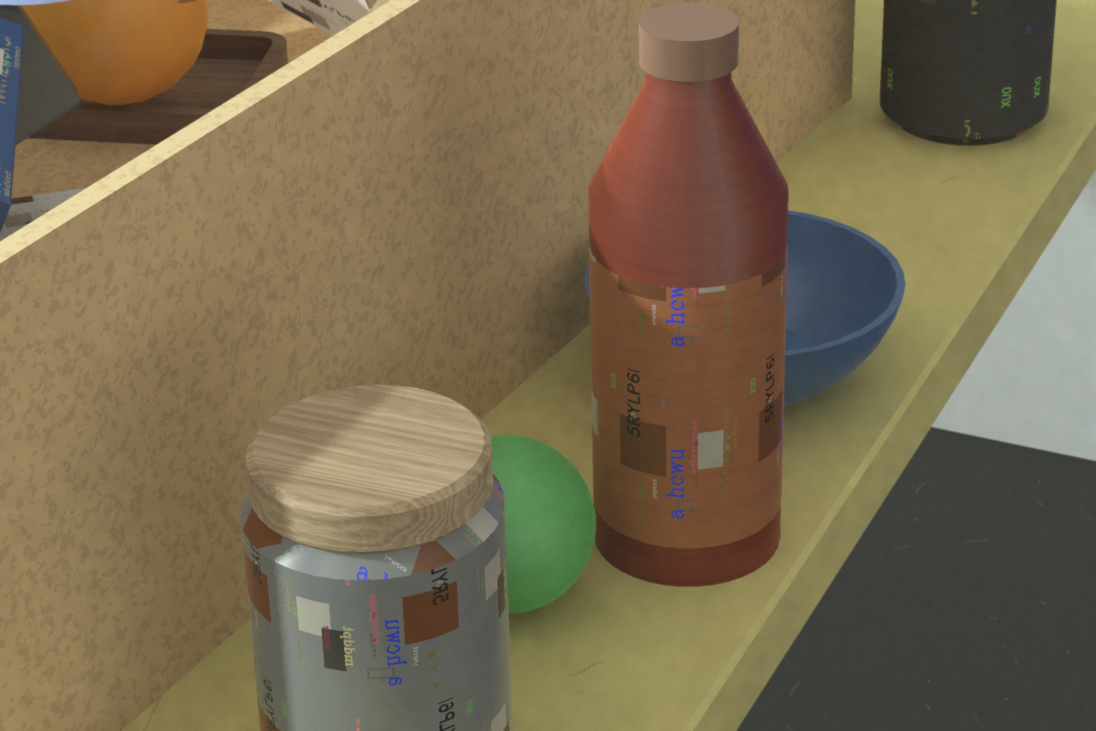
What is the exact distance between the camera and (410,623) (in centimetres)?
71.5

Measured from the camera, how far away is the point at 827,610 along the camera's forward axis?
236.3 centimetres

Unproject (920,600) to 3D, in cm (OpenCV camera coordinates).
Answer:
(32.8, 20.7, 237.3)

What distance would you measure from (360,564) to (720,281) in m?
0.17

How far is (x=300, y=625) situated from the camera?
720 mm

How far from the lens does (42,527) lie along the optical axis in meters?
0.75

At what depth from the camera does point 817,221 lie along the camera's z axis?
1009 millimetres

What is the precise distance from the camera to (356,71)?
33.05 inches

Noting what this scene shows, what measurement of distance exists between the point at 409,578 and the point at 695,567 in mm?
180

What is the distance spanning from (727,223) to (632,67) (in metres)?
0.21

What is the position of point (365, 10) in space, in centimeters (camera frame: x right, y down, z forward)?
(-7.2, -14.0, 106.2)

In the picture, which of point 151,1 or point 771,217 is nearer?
point 771,217

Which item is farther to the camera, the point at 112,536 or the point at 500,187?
the point at 500,187

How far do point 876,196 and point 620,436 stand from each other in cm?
29.8

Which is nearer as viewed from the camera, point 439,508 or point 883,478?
point 439,508

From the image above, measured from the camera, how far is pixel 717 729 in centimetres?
83.2

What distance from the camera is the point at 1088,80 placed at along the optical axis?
1.21m
